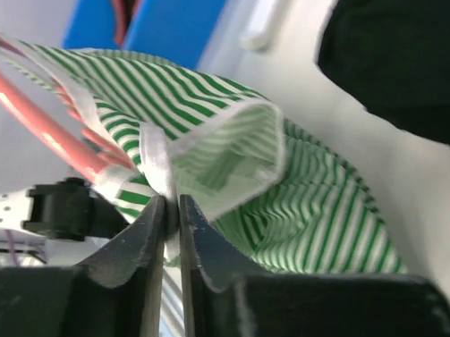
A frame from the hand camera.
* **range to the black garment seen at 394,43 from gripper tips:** 8.4 inches
